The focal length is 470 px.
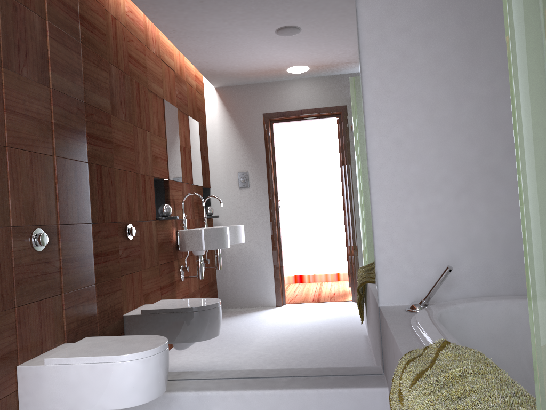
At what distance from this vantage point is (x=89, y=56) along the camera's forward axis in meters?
2.49

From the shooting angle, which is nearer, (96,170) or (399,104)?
(399,104)

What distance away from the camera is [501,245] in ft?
7.31

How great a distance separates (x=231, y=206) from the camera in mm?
2378

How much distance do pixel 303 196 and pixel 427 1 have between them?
1117 millimetres

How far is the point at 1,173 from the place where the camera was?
1.84 meters

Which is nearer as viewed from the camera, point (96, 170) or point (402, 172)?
point (402, 172)

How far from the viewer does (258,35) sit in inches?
93.5

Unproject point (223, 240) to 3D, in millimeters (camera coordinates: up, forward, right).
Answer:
(-179, 2380, -248)

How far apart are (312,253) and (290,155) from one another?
0.50m

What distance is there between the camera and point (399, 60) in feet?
7.56

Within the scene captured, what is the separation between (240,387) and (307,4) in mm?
1890

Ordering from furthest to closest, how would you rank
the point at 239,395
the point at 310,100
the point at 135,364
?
the point at 310,100
the point at 239,395
the point at 135,364

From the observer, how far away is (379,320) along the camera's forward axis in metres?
2.29

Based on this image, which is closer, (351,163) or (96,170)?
(351,163)

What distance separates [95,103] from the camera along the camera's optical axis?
2481 mm

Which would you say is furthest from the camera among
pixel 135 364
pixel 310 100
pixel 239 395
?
pixel 310 100

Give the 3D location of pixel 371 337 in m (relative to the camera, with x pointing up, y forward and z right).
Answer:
(-0.64, 2.28, 0.47)

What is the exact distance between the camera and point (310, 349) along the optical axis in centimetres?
232

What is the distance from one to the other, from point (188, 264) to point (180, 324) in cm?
31

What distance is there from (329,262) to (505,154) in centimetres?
98

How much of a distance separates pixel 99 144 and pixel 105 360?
1161mm

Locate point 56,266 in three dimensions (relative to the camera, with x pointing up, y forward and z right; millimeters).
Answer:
(-280, 2147, -982)
